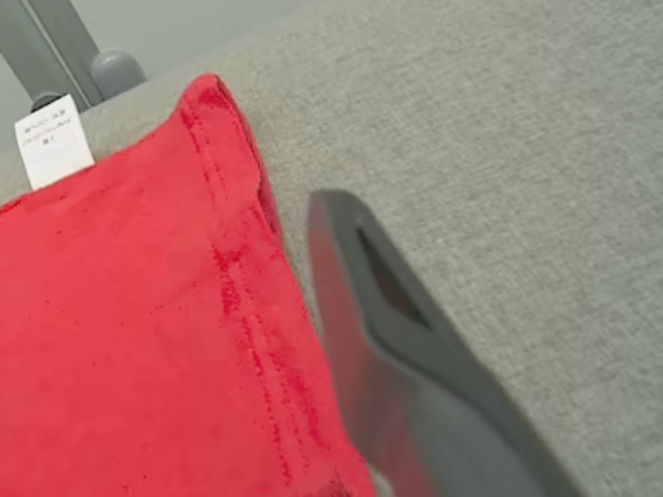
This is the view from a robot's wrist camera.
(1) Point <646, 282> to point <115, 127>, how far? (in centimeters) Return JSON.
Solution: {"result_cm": 20}
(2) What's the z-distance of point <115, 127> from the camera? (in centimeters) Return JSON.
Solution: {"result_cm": 33}
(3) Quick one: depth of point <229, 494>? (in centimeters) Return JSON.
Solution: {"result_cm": 19}
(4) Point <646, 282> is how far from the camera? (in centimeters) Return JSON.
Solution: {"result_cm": 21}
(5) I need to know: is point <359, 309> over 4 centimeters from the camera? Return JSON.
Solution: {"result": true}
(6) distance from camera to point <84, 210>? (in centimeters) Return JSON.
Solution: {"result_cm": 28}
